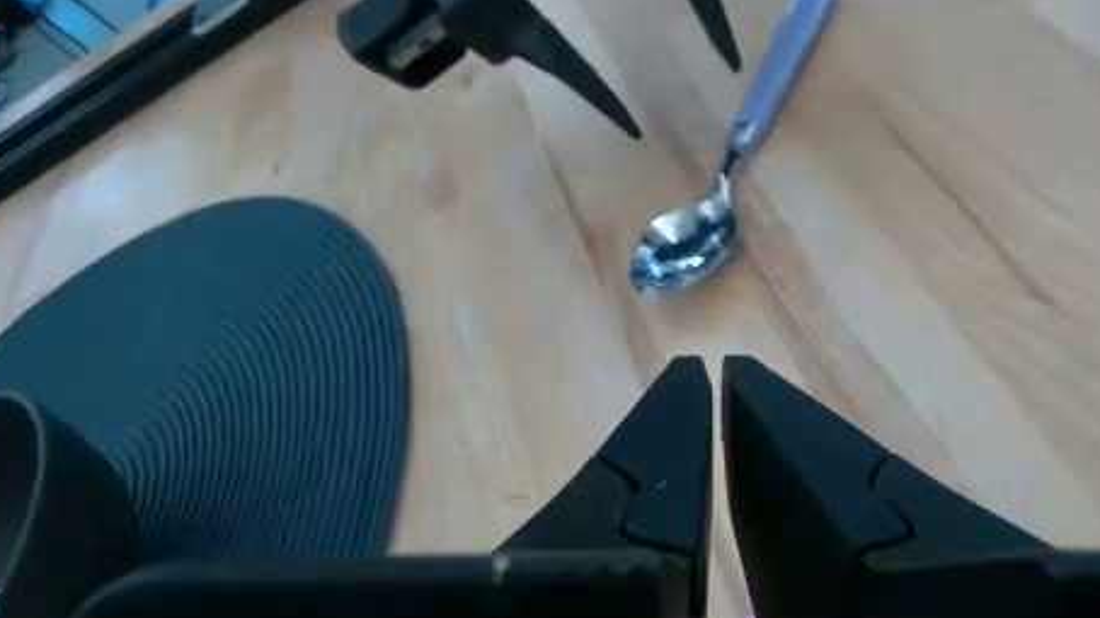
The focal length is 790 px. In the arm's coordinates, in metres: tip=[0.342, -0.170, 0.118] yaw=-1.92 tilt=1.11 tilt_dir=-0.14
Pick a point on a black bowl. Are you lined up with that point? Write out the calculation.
Black bowl: at (1, 500)
Where the gripper would land, going straight down: (860, 616)
Gap right in the picture ≈ -0.308 m
Gap up in the picture ≈ 0.063 m
Picture right, in the arm's axes = (cos(yaw), sin(yaw)) = (cos(-1.92), sin(-1.92)) = (-0.342, -0.940)
Picture up, in the arm's axes = (-sin(yaw), cos(yaw)) = (0.940, -0.342)
Move = gap right * picture right + gap up * picture up = -0.308 * (-0.342, -0.940) + 0.063 * (0.940, -0.342) = (0.165, 0.268) m
Goal = tip + move = (0.342, -0.170) + (0.165, 0.268) = (0.507, 0.098) m
Distance to move = sqrt(0.165^2 + 0.268^2) = 0.315 m
Lined up (within 0.02 m)? 0.315 >= 0.02, so no
